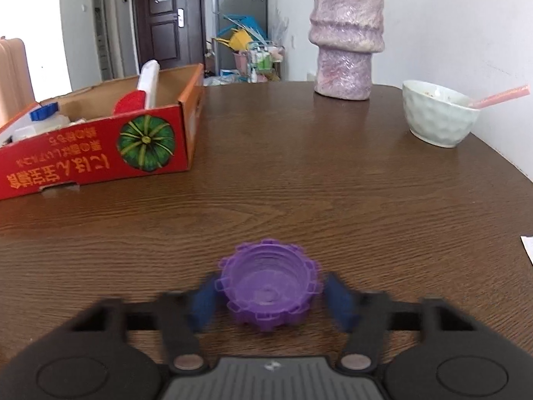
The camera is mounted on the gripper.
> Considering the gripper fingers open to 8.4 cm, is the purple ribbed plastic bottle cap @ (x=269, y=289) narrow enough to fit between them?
yes
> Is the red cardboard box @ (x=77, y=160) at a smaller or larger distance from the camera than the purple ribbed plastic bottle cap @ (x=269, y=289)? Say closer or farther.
farther
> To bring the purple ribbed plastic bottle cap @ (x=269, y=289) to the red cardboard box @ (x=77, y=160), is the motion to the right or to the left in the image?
left
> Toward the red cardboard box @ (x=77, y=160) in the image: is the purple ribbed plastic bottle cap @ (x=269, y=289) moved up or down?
up
